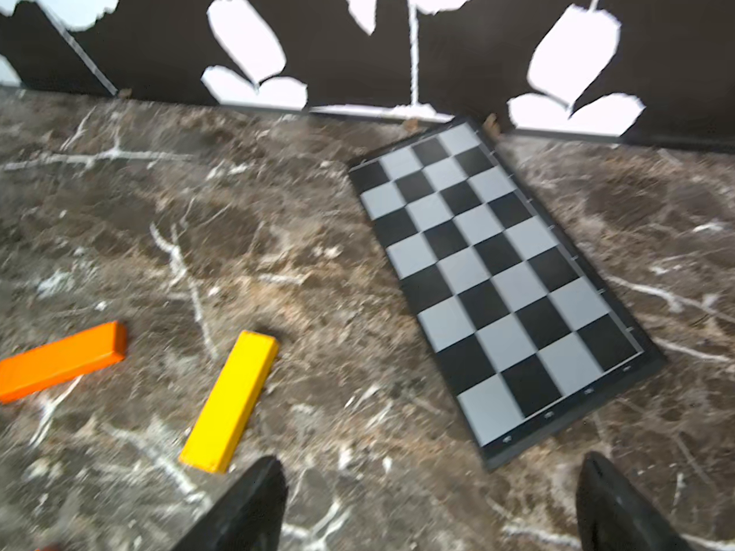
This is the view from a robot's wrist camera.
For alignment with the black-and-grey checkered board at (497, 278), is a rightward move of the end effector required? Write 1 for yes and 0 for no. 1
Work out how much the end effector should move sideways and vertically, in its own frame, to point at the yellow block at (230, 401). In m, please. The in-plane displacement from the gripper axis to the yellow block at (230, 401) amounts to 0.139 m to the left and 0.126 m down.
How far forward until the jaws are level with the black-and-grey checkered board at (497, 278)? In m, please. Estimated 0.198 m.
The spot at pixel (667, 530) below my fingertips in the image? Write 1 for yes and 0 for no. 1.
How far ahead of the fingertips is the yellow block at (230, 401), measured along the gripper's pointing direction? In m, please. I'd say 0.140 m.
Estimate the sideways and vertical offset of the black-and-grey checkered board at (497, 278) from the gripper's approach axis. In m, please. It's 0.055 m to the right and 0.065 m down.
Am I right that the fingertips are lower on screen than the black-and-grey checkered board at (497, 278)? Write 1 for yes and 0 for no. 1.
